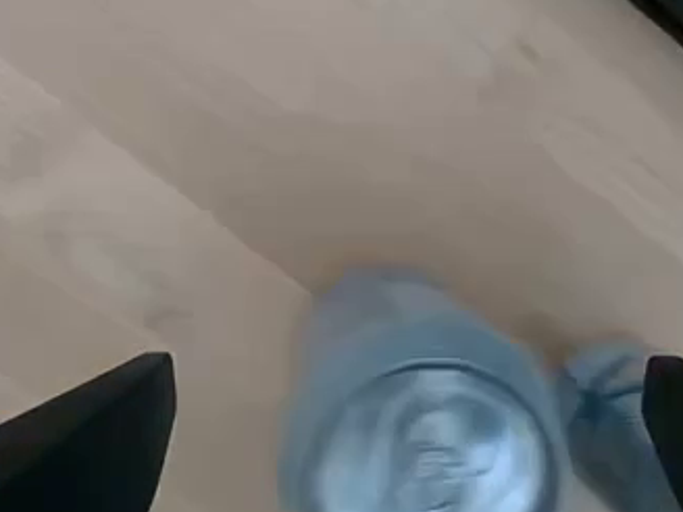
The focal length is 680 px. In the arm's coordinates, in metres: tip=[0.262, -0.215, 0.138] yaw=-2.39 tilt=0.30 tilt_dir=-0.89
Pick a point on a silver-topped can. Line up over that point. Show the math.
Silver-topped can: at (423, 446)
Spot straight below the gripper: (391, 335)
Error right in the image ≈ 0.007 m
Error up in the image ≈ -0.022 m
Image right, in the arm's axes = (cos(yaw), sin(yaw)) = (cos(-2.39), sin(-2.39)) = (-0.731, -0.683)
Image up, in the arm's axes = (-sin(yaw), cos(yaw)) = (0.683, -0.731)
Move = error right × image right + error up × image up = 0.007 × (-0.731, -0.683) + (-0.022) × (0.683, -0.731) = (-0.020, 0.011) m
Target = tip + move = (0.262, -0.215) + (-0.020, 0.011) = (0.242, -0.204) m
Distance to move = √((-0.020)² + 0.011²) = 0.023 m
Lined up before the move (within 0.02 m)? 0.023 ≥ 0.02, so no
